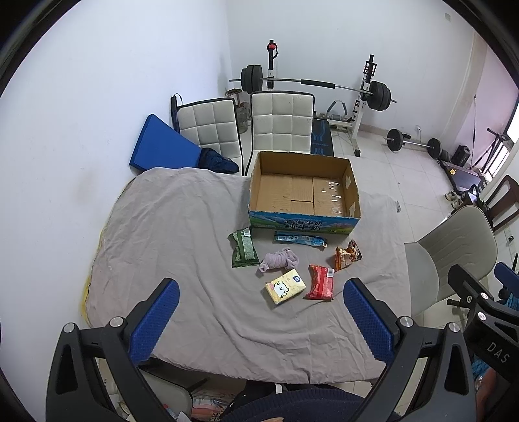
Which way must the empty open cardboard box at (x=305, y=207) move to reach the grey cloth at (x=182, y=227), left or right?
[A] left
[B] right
[A]
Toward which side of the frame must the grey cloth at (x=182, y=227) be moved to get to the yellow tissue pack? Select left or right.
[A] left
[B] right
[B]
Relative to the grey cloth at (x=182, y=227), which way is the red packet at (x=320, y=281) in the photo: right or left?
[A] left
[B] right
[B]
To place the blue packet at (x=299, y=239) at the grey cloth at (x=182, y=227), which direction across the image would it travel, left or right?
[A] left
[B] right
[A]
